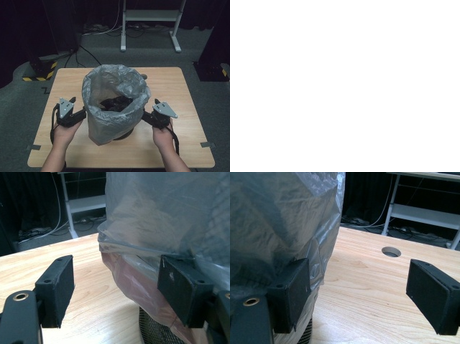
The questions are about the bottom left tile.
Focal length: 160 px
- For the spot at pixel (x=143, y=215) and the spot at pixel (x=93, y=201), whose distance to the camera is larger?
= spot at pixel (x=93, y=201)
- Is the bag at (x=180, y=215) in front of the spot at pixel (x=127, y=232), as seen from the camera? True or false?
= True
- For this image, determine the depth of the spot at pixel (x=52, y=257). Answer in millimetres. Number only.
= 412
- Estimate the distance between the camera and the spot at pixel (x=77, y=203). Answer in millimetres. Number only.
= 1714
- Please determine whether the spot at pixel (x=89, y=194) is closer to the camera than the spot at pixel (x=9, y=207). True or false?
= False
